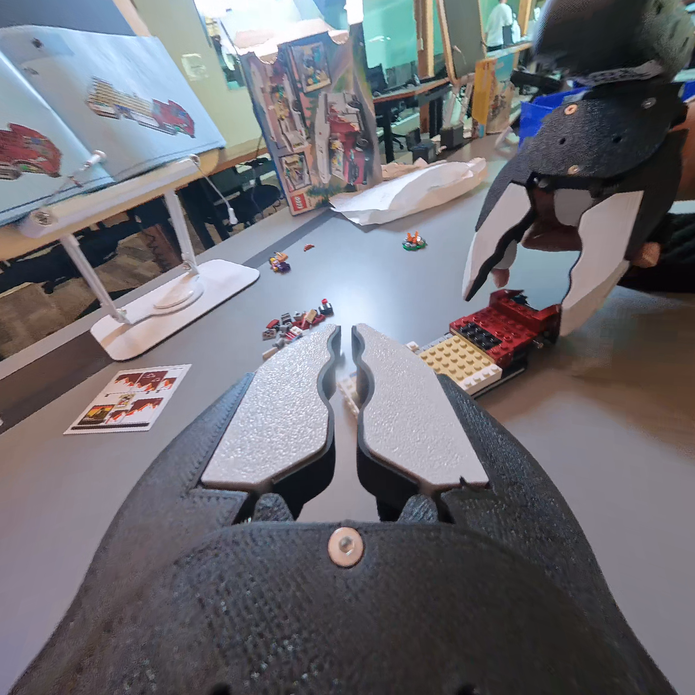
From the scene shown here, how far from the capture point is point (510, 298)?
0.24 meters

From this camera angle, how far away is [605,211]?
184mm

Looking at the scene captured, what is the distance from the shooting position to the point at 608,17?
0.12 metres

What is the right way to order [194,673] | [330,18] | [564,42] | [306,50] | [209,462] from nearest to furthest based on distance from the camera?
[194,673], [209,462], [564,42], [306,50], [330,18]

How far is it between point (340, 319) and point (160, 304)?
28.2 centimetres

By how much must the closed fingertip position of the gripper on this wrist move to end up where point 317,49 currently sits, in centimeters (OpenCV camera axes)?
(-5.1, -50.3, 35.7)

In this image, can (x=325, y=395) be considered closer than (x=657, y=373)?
Yes

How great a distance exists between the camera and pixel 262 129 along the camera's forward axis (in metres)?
0.55

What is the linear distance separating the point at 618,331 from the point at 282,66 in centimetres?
63.1

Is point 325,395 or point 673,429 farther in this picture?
point 673,429

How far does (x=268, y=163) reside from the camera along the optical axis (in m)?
1.84

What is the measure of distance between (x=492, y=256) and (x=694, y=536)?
194mm

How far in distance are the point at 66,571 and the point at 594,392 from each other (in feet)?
1.22

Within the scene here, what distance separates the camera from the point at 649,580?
0.435ft

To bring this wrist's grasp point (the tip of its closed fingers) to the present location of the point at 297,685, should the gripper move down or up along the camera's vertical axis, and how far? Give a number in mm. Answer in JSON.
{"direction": "down", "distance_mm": 52}

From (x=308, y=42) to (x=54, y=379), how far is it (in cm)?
64.1

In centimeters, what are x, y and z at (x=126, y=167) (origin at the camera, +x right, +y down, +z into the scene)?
(-23.8, -19.4, 31.4)

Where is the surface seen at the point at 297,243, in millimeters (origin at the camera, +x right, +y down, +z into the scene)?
(-89, -187, 524)

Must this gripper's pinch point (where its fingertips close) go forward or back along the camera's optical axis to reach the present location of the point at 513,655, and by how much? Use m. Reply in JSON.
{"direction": "back", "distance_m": 0.105}

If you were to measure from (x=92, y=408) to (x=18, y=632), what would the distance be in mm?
184

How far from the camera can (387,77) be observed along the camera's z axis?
4.50 metres

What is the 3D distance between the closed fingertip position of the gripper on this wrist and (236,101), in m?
5.19

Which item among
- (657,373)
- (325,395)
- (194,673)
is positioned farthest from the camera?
(657,373)

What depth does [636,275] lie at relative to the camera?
0.26 metres

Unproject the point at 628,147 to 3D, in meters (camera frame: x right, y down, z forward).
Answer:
(0.167, -0.119, 0.174)

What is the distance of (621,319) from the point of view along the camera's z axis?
24.6 centimetres

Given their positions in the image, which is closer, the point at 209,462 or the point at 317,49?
the point at 209,462
